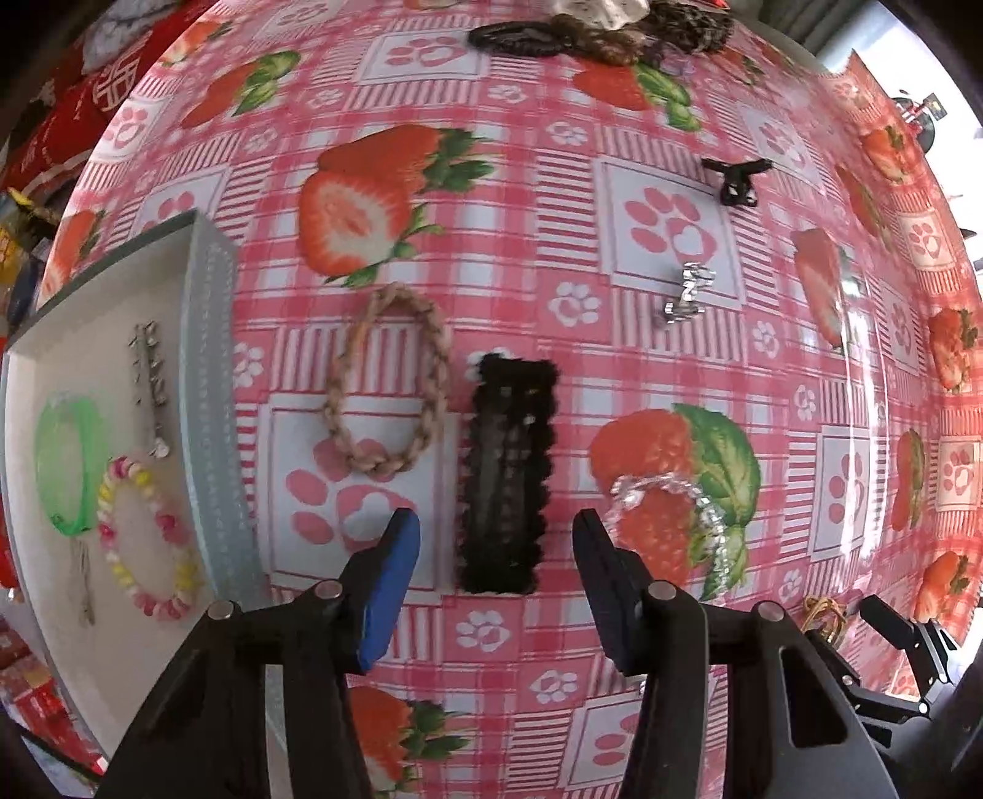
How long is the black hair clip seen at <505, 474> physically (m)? 0.079 m.
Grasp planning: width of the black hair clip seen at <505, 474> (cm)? 2.7 cm.
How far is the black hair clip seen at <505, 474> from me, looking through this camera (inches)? 4.8 in.
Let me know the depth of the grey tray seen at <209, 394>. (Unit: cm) 10.2 cm.
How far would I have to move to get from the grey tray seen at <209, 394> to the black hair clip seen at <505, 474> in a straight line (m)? 0.106 m.
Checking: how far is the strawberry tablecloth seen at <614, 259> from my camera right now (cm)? 13.8 cm.
